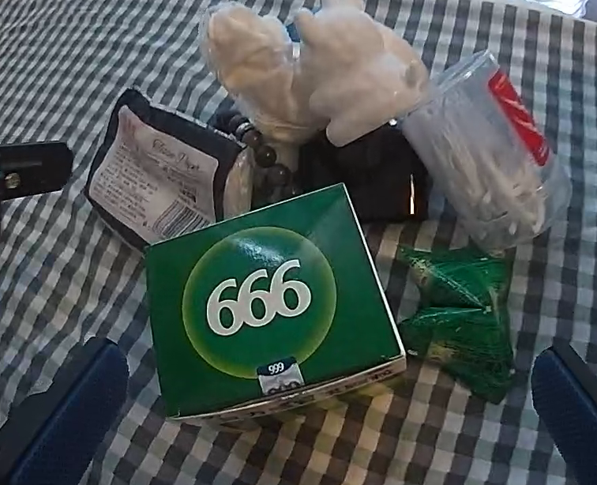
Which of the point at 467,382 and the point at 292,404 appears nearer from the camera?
the point at 292,404

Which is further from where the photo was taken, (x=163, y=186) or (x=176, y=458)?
(x=163, y=186)

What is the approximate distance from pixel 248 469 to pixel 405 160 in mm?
172

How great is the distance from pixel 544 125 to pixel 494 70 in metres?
0.09

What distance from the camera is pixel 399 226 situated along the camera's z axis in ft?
0.84

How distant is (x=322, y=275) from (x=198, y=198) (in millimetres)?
112

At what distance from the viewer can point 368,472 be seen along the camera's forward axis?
20.0 centimetres

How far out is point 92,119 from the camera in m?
0.35

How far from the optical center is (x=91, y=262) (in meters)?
0.28

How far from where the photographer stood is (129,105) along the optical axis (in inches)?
11.40

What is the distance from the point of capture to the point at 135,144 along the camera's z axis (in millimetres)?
290

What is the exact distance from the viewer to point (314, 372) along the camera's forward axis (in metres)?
0.17

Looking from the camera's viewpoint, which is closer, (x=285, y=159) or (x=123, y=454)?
(x=123, y=454)

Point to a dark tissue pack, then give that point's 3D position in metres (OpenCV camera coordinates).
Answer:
(159,171), at (-0.083, -0.041, 0.282)

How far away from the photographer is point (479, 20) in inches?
12.64

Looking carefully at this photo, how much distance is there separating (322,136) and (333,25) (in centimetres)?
5.9

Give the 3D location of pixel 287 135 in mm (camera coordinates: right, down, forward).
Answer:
(-6, -55, 247)

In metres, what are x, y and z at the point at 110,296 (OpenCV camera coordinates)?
(-0.108, 0.032, 0.267)

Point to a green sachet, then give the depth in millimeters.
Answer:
(459, 313), 210 millimeters
